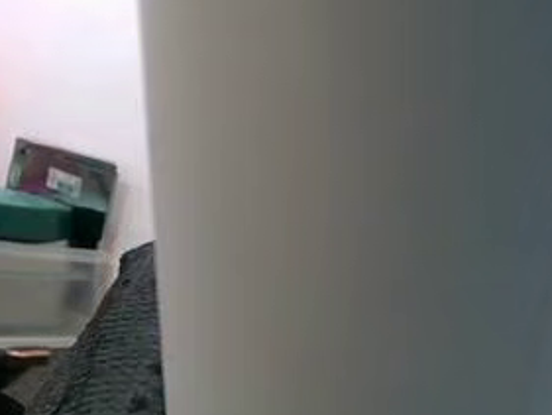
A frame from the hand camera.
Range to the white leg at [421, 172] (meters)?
0.055 m
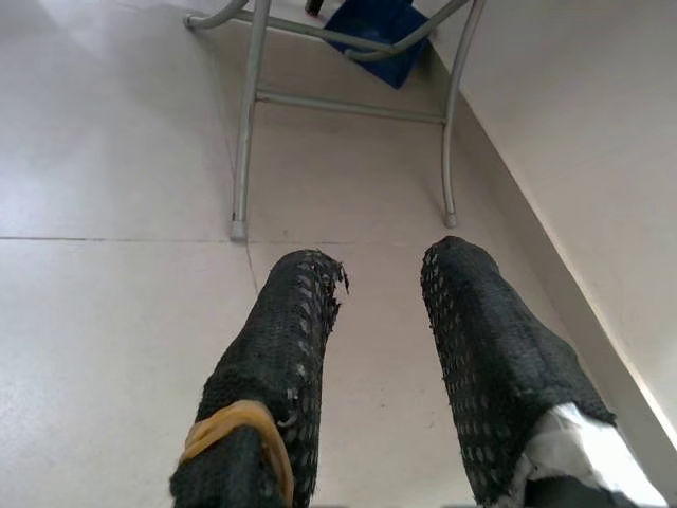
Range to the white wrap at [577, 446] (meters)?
0.067 m
